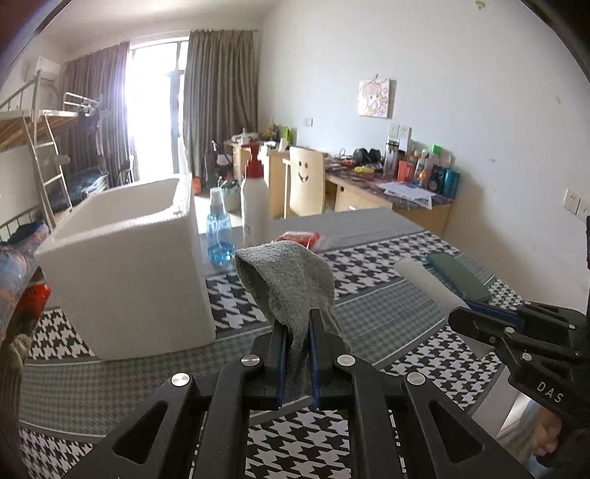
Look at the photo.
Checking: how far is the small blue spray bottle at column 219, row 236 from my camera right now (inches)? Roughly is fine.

14in

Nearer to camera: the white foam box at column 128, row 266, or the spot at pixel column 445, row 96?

the white foam box at column 128, row 266

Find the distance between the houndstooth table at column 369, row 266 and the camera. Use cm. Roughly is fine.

40cm

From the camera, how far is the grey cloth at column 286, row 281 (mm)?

108mm

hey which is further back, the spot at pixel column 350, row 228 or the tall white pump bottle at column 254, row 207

the spot at pixel column 350, row 228

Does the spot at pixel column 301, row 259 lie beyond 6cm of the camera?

yes

